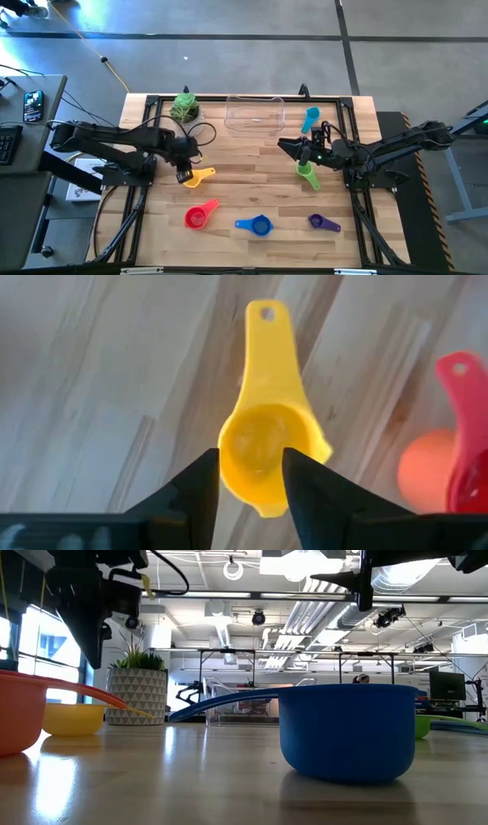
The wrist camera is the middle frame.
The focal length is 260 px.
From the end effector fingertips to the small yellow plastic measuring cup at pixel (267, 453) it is 0.092 metres.
